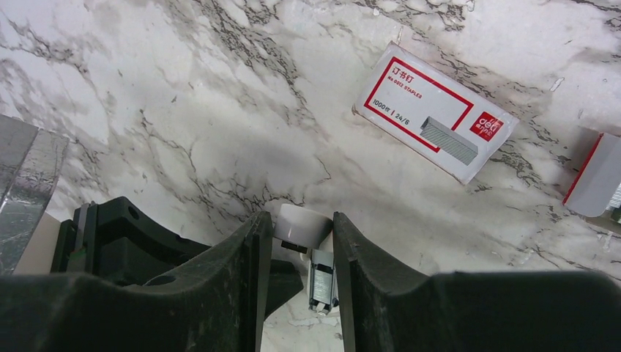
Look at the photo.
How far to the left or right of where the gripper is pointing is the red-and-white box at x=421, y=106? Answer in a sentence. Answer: For the fingers to line up with the red-and-white box, the hand should shift 0.057m to the right.
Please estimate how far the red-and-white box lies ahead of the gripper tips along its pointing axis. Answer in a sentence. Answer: Moving straight along its axis, the tool tip reaches the level of the red-and-white box after 0.040m.
